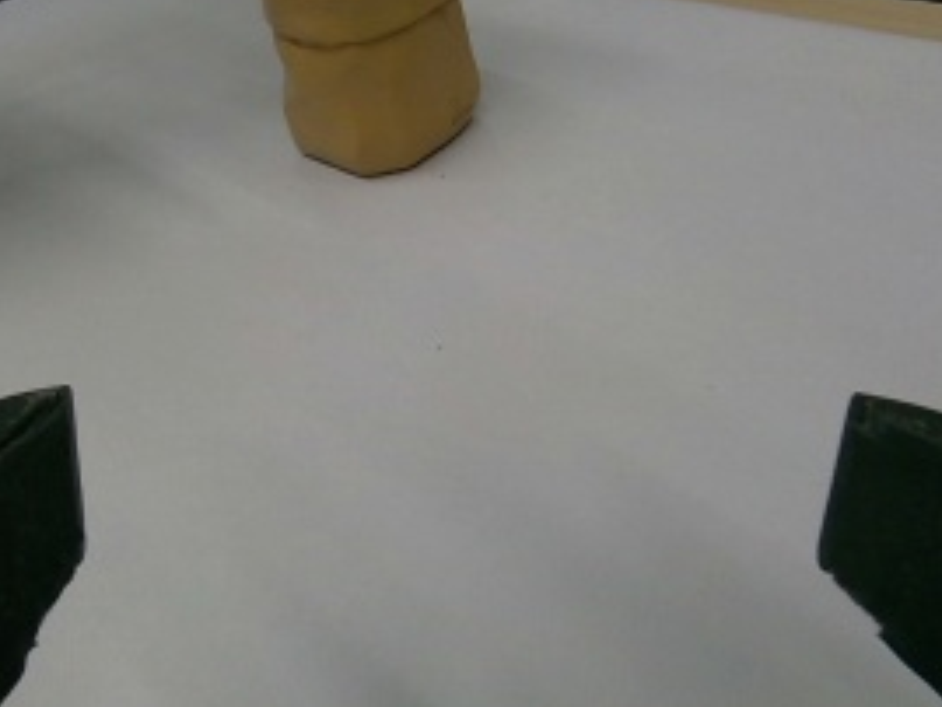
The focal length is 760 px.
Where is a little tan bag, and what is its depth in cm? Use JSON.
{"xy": [372, 36], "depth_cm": 27.8}
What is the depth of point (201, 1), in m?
0.507
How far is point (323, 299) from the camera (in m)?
0.268
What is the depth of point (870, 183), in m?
0.268
